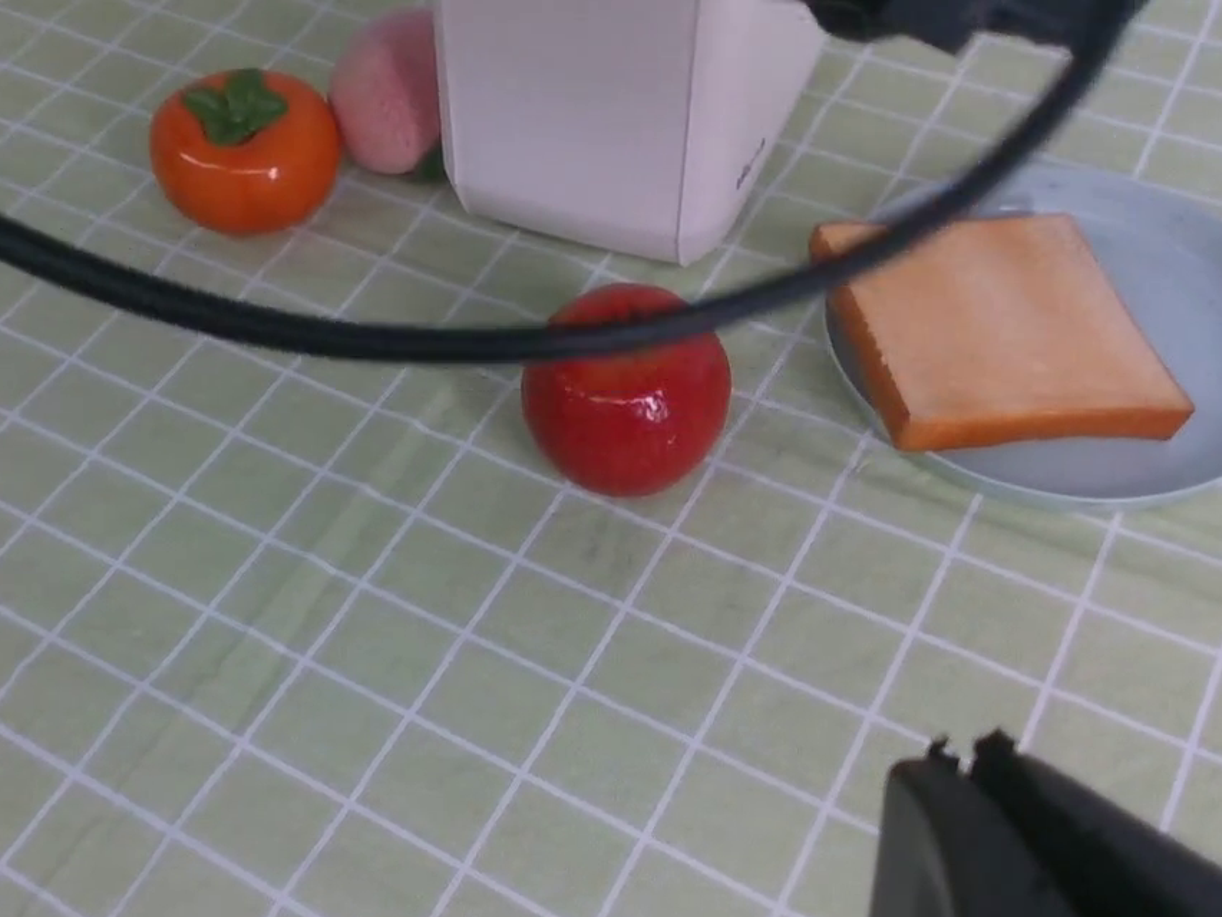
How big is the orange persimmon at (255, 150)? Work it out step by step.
Actual size ≈ 9.0 cm
Endpoints: (152, 169), (338, 135)
Size in pixels = √((338 − 152)² + (169 − 135)²) = 189 px
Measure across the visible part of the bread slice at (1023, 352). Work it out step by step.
Actual size ≈ 10.9 cm
Endpoints: (886, 428), (1119, 299)
Size in pixels = √((1119 − 886)² + (428 − 299)²) = 266 px
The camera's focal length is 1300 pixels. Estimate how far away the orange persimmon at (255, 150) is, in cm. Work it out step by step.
Depth = focal length × actual size ÷ size in pixels = 1300 × 9.0 ÷ 189 = 61.9 cm
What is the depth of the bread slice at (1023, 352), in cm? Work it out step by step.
Depth = focal length × actual size ÷ size in pixels = 1300 × 10.9 ÷ 266 = 53.3 cm
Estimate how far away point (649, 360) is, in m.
0.480
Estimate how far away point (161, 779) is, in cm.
47.8
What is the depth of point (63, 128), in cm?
71.3
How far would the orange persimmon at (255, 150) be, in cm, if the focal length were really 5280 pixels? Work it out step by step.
Depth = focal length × actual size ÷ size in pixels = 5280 × 9.0 ÷ 189 = 251.4 cm
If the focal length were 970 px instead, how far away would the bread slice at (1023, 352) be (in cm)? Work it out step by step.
Depth = focal length × actual size ÷ size in pixels = 970 × 10.9 ÷ 266 = 39.7 cm
